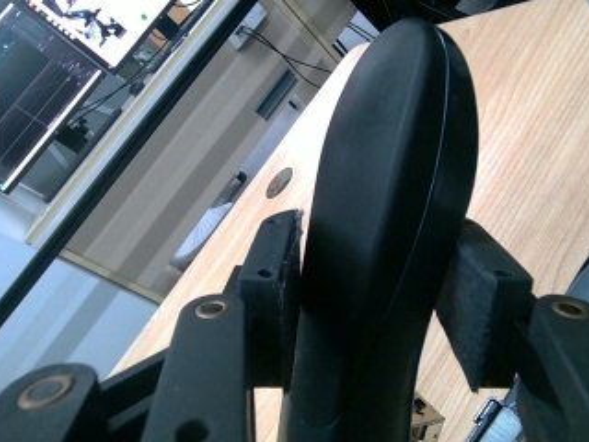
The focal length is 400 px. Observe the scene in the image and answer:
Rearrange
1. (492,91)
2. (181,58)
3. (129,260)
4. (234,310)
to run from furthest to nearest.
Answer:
(129,260), (181,58), (492,91), (234,310)

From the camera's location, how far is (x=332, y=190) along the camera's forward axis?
90 mm

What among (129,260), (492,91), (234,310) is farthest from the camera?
(129,260)

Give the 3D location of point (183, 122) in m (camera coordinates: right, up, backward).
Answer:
(-0.398, 0.355, -1.471)

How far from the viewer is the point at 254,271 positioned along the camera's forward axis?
0.077 meters

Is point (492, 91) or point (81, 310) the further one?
point (81, 310)

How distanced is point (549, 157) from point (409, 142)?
0.225 meters

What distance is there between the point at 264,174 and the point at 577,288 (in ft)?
1.484

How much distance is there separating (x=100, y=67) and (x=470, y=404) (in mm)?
1866

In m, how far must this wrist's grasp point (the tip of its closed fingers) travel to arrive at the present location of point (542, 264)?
0.157

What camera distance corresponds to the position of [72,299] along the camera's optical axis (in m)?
1.389

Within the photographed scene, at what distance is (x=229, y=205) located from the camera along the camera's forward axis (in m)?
2.058

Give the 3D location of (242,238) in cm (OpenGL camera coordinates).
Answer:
(-6.6, -2.2, -51.4)

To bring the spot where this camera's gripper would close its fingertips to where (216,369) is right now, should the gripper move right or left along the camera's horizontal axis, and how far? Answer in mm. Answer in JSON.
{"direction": "left", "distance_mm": 29}

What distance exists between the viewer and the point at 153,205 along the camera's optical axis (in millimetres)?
1494

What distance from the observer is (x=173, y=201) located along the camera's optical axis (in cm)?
153.0

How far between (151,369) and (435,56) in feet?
0.249

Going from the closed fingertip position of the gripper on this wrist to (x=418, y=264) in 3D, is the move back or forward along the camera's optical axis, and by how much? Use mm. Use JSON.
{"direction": "back", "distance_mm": 34}

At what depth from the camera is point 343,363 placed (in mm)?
83

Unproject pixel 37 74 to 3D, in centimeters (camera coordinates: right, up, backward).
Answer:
(-98.4, 56.3, -160.4)

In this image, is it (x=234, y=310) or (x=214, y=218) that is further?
(x=214, y=218)

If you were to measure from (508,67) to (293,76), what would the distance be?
1348 mm

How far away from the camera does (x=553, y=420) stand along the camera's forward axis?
0.058 meters

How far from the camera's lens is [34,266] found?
3.492 ft

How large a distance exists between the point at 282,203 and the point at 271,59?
47.03 inches

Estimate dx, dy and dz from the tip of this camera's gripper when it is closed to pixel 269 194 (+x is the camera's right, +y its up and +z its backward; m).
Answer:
(-0.050, 0.042, -0.414)

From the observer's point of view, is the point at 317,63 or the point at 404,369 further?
the point at 317,63
